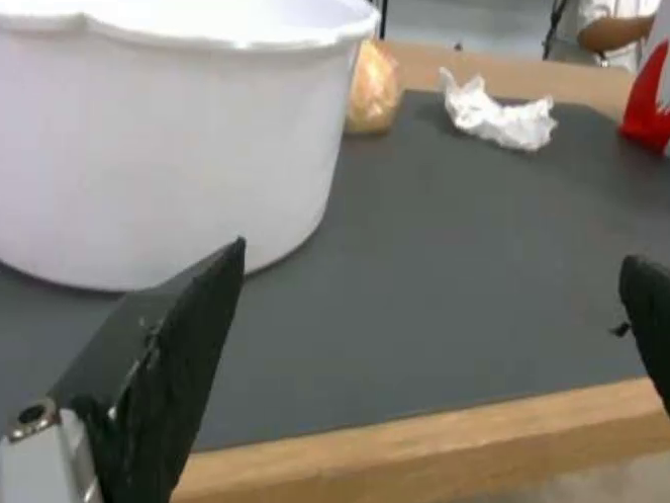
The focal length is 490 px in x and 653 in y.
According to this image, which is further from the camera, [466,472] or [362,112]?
[362,112]

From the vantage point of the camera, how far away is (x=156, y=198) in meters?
0.209

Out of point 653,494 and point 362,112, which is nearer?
point 362,112

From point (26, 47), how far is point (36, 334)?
8.3 centimetres

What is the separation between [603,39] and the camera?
1839 millimetres

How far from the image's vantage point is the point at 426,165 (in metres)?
0.383

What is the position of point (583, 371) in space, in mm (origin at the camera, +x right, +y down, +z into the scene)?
(115, 41, 212)

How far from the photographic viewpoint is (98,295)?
22.9 centimetres

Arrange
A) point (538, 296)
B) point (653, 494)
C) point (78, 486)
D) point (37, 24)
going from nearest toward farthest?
point (78, 486) → point (37, 24) → point (538, 296) → point (653, 494)

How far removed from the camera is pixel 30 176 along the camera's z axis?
0.203 metres

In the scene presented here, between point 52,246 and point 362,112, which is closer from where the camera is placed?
point 52,246

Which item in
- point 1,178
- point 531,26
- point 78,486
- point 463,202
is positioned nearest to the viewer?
point 78,486

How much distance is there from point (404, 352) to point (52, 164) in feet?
0.494

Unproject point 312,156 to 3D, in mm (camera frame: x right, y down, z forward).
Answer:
(-10, -36, 250)

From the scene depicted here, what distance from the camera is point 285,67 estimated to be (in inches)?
8.26

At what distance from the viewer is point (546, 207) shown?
1.134 ft

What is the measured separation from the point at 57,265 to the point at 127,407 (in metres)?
0.164

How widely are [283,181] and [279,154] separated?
0.51 inches

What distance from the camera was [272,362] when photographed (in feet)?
0.672

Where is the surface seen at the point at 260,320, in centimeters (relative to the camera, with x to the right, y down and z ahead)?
(-3.2, 2.3, 22.5)

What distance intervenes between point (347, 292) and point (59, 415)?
0.171m

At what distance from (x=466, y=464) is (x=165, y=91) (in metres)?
0.155

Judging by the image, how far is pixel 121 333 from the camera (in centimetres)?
9.5
